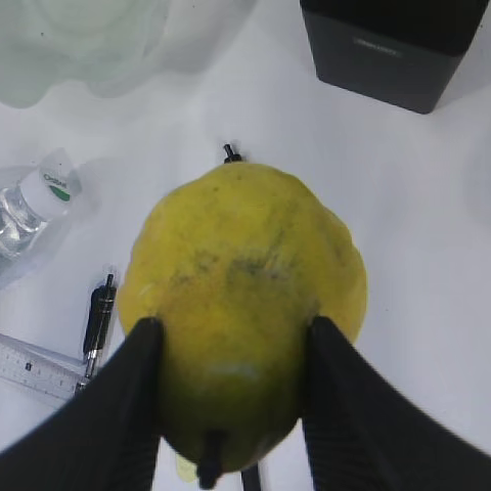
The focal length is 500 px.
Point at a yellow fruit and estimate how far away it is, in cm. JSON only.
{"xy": [244, 307], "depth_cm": 10.6}
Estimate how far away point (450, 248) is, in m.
0.30
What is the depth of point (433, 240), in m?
0.30
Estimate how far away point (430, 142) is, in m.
0.30
